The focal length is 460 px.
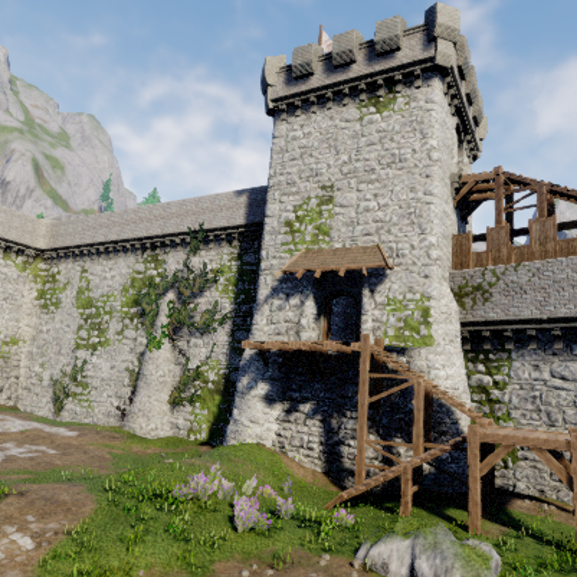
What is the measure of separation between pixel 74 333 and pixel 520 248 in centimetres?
3249

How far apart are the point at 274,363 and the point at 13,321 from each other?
26802 millimetres

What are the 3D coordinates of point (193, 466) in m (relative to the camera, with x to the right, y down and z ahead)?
(-3.48, 6.66, 17.65)

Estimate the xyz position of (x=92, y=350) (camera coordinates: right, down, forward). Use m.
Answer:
(-14.54, 4.59, 35.70)

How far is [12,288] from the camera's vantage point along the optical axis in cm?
3948

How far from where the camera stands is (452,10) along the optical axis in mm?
22395

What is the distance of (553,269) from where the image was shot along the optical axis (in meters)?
19.0

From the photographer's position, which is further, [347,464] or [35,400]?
[35,400]

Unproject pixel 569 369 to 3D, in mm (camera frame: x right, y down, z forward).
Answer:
(11599, 3296, 18307)

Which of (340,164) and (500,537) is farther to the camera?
(340,164)

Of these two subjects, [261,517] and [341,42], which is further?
[341,42]

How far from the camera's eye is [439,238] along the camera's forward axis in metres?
21.1

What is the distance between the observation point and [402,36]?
922 inches

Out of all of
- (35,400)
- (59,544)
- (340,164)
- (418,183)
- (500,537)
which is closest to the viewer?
(59,544)

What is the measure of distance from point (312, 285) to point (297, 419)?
6666 millimetres

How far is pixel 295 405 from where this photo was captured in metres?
23.0

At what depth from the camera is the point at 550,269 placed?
19079mm

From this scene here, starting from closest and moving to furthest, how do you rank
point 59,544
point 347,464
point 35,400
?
point 59,544, point 347,464, point 35,400

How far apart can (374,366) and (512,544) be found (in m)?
8.97

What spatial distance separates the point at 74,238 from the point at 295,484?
29.3 m

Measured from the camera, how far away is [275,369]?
2392 cm

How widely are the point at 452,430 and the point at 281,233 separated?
43.3 feet

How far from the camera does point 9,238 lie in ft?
128
